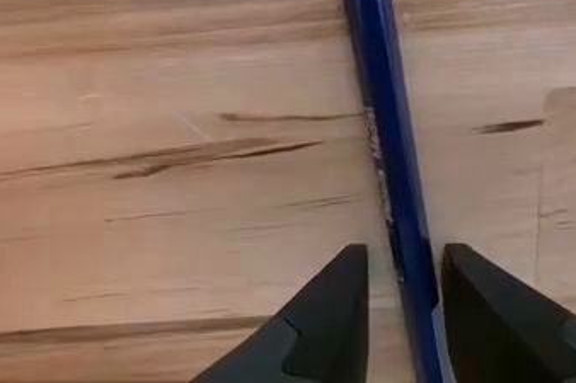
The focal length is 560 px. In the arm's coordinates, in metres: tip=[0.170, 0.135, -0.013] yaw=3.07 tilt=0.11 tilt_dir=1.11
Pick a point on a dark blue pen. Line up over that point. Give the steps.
Dark blue pen: pixel (384, 140)
Spot straight below the gripper: (414, 267)
Gap right in the image ≈ -0.006 m
Gap up in the image ≈ 0.028 m
Image right, in the arm's axes = (cos(yaw), sin(yaw)) = (cos(3.07), sin(3.07)) = (-0.997, 0.072)
Image up, in the arm's axes = (-sin(yaw), cos(yaw)) = (-0.072, -0.997)
Move = gap right * image right + gap up * image up = -0.006 * (-0.997, 0.072) + 0.028 * (-0.072, -0.997) = (0.004, -0.028) m
Goal = tip + move = (0.170, 0.135) + (0.004, -0.028) = (0.174, 0.107) m
Distance to move = sqrt(0.004^2 + (-0.028)^2) = 0.028 m
Lined up already (within 0.02 m)? 0.028 >= 0.02, so no
